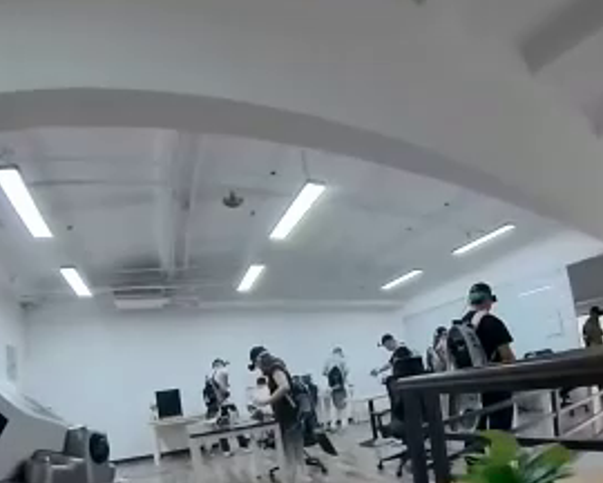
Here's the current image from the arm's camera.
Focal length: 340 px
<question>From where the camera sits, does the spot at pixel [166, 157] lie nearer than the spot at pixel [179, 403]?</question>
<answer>yes</answer>
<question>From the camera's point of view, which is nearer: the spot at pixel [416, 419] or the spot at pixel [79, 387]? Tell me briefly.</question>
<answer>Going with the spot at pixel [416, 419].</answer>
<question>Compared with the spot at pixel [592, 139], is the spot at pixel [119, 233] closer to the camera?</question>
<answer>no</answer>
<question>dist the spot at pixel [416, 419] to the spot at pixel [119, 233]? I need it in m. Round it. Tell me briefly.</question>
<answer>approx 4.7 m</answer>
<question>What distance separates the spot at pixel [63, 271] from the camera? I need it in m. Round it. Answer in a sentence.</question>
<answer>Its depth is about 4.2 m.</answer>
